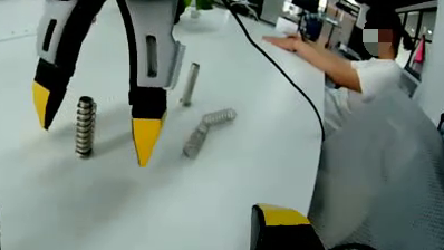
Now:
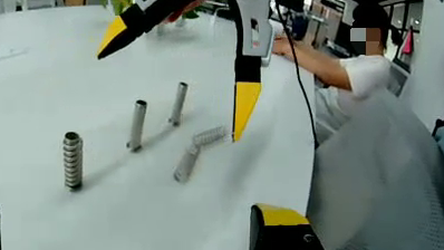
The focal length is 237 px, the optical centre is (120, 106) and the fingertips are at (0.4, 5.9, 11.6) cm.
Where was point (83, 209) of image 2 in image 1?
[92, 176]
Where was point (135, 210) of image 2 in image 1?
[144, 181]
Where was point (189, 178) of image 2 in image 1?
[197, 155]
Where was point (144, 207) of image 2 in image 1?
[153, 178]
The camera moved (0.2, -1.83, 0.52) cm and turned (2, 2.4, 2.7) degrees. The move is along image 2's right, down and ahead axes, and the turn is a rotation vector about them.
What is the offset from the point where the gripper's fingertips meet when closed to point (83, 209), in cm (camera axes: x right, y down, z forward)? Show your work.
In image 1: (92, 176)
Lens distortion: too large to triangulate
Depth by eye ~ 18.0 cm
Right of the camera ~ -3.1 cm
Down from the camera ~ 8.4 cm
Offset = (right, down, depth) - fingertips = (-3.1, 8.4, 18.0) - (0.4, 5.9, 11.6) = (-3.5, 2.5, 6.4) cm
Is that point where the fingertips would close? no
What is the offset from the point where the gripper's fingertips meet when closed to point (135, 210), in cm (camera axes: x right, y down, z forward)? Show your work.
In image 1: (144, 181)
Lens distortion: too large to triangulate
Depth by eye ~ 18.5 cm
Right of the camera ~ 1.2 cm
Down from the camera ~ 8.7 cm
Offset = (right, down, depth) - fingertips = (1.2, 8.7, 18.5) - (0.4, 5.9, 11.6) = (0.8, 2.8, 6.9) cm
Is that point where the fingertips would close? no
